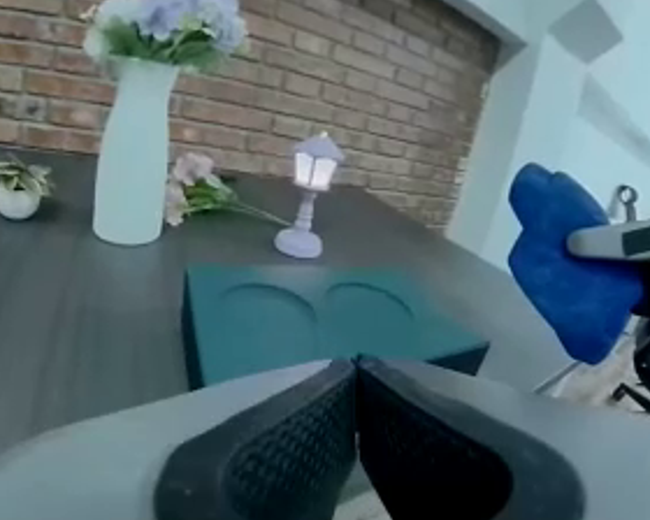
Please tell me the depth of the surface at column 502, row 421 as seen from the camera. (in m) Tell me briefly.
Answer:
The surface at column 502, row 421 appears at a camera distance of 0.076 m.
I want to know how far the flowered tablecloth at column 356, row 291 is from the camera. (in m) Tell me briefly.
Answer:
I can't find the flowered tablecloth in this picture.
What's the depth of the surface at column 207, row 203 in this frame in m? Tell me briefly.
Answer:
The surface at column 207, row 203 appears at a camera distance of 0.593 m.
